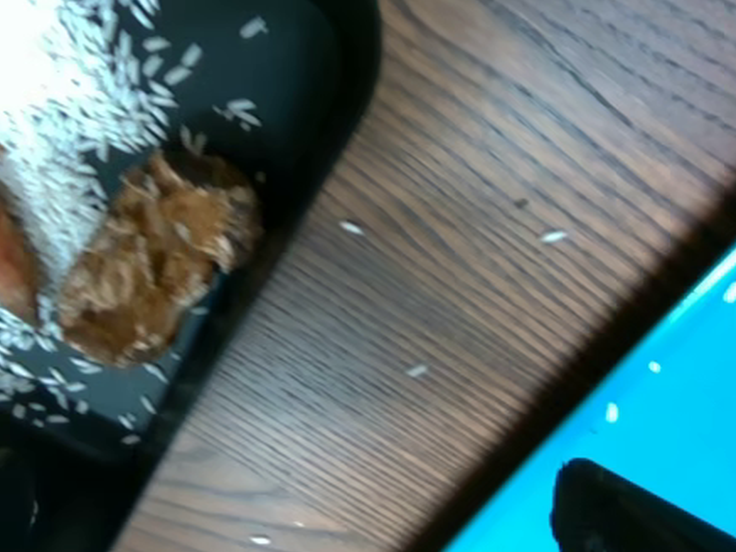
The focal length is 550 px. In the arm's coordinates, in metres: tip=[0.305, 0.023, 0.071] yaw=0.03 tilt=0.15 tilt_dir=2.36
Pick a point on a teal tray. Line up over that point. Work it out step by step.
Teal tray: pixel (664, 438)
Where the gripper would land: (318, 310)
Offset right in the picture ~ 0.109 m
Offset up in the picture ~ -0.035 m
Picture right, in the arm's axes = (cos(yaw), sin(yaw)) = (cos(0.03), sin(0.03)) = (1.000, 0.030)
Picture up, in the arm's axes = (-sin(yaw), cos(yaw)) = (-0.030, 1.000)
Move = offset right * picture right + offset up * picture up = 0.109 * (1.000, 0.030) + (-0.035) * (-0.030, 1.000) = (0.110, -0.032) m
Target = tip + move = (0.305, 0.023) + (0.110, -0.032) = (0.415, -0.009) m
Distance to move = sqrt(0.110**2 + (-0.032)**2) = 0.115 m
Lined up before the move (within 0.02 m)? 0.115 >= 0.02, so no
